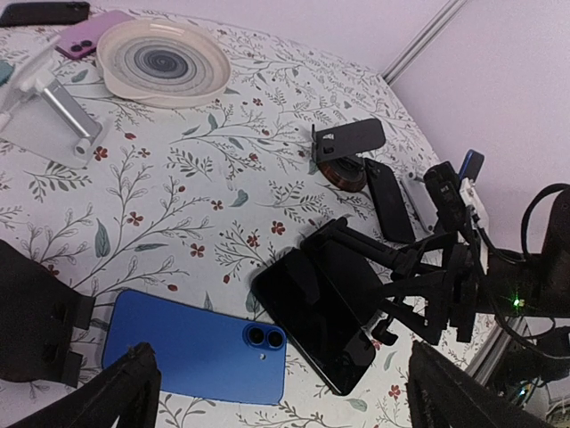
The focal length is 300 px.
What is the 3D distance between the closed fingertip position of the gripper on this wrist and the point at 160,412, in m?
0.154

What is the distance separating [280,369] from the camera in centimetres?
23.3

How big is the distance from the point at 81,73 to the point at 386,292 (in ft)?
1.349

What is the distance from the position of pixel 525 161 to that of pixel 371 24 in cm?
48.6

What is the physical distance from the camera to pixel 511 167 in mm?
566

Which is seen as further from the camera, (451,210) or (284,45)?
(284,45)

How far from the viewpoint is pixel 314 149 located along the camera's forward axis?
1.357 ft

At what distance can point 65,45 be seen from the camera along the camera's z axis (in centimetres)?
28.3

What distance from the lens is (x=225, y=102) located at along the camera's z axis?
1.252ft

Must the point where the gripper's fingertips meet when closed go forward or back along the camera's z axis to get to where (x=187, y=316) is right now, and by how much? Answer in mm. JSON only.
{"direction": "forward", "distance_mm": 127}

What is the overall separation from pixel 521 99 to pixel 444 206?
0.580 m

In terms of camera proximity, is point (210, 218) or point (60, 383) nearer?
point (60, 383)

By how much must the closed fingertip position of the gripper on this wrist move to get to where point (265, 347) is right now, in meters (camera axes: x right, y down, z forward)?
(-0.014, 0.063, 0.143)

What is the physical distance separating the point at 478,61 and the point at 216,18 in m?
0.627

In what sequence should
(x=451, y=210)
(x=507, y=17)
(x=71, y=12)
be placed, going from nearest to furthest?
(x=451, y=210) → (x=71, y=12) → (x=507, y=17)

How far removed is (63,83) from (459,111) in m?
0.813

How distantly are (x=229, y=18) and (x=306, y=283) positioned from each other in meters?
0.501

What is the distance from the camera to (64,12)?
309 millimetres

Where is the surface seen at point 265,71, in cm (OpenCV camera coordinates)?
(-2.7, -23.1, 47.4)

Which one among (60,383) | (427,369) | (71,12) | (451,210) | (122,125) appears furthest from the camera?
(71,12)

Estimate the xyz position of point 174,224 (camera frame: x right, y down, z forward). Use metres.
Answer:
(-0.097, 0.013, 0.262)

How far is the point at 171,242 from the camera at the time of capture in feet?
0.828

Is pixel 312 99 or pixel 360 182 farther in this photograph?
pixel 312 99

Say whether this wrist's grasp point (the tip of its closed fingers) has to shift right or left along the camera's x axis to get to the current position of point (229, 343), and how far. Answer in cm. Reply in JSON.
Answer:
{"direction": "left", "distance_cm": 4.3}

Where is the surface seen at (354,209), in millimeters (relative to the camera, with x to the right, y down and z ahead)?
(96, -1, 400)

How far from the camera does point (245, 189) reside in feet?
1.062

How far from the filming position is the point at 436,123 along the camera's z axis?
716 millimetres
